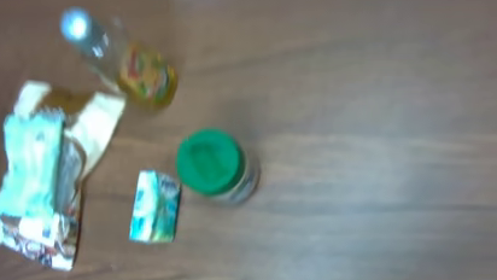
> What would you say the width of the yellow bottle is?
approx. 4.6 cm
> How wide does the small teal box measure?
approx. 5.2 cm
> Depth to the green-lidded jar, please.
approx. 38.1 cm
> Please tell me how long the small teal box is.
approx. 7.8 cm
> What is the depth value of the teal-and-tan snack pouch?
approx. 46.8 cm
